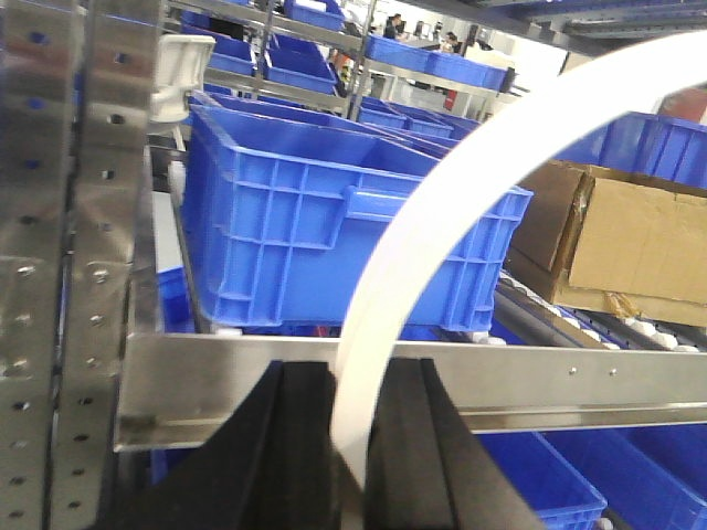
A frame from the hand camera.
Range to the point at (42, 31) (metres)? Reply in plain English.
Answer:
From the lens, the point at (42, 31) is about 0.368m away.
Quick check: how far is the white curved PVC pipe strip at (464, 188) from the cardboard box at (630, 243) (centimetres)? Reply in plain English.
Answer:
The vector from the white curved PVC pipe strip at (464, 188) to the cardboard box at (630, 243) has a length of 80.4cm.
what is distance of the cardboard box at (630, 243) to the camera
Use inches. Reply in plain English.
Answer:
The depth of the cardboard box at (630, 243) is 31.3in.
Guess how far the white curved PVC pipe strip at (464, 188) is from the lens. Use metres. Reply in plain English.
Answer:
The z-distance from the camera to the white curved PVC pipe strip at (464, 188) is 0.095m.
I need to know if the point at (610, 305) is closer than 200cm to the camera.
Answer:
yep
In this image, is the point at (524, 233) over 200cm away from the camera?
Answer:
nope
